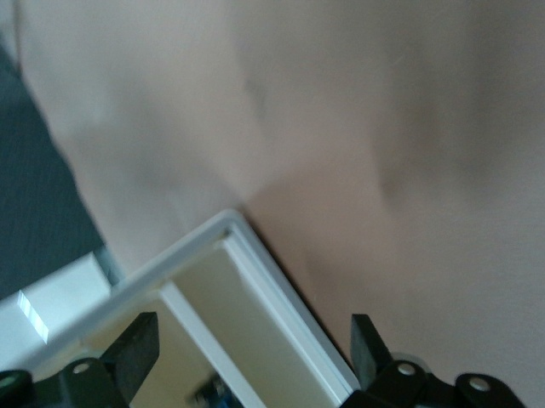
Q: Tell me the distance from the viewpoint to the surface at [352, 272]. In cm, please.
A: About 24.6 cm from the camera.
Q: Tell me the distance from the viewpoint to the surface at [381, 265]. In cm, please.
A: It's 22.5 cm away.
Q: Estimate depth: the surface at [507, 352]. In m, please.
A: I'd estimate 0.194 m.
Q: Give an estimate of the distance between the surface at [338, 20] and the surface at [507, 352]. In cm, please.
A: Around 21.2 cm.
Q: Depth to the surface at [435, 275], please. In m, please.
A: Around 0.202 m.
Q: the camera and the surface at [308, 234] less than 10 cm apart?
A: no
